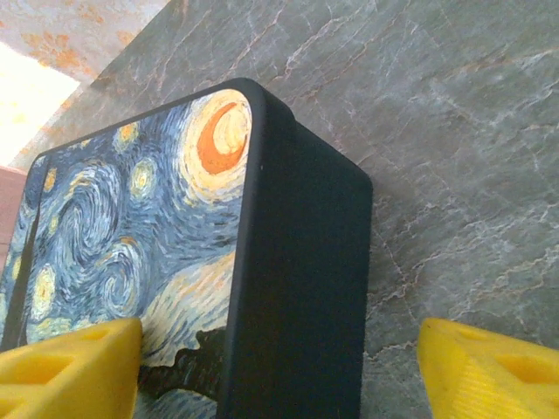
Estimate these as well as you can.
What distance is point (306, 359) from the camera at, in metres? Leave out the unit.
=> 0.10
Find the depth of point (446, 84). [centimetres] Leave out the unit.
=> 13
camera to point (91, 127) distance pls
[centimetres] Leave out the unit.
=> 35
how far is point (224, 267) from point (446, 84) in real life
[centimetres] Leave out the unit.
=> 11
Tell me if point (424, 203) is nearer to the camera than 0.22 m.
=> yep
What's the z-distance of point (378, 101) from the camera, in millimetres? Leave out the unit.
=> 151
